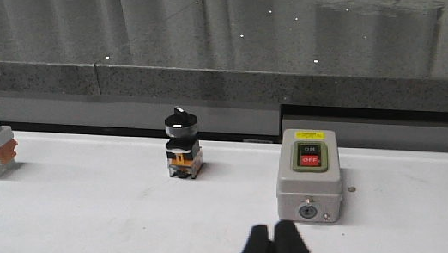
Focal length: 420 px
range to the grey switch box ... 38.7 centimeters
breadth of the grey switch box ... 5.8 centimeters
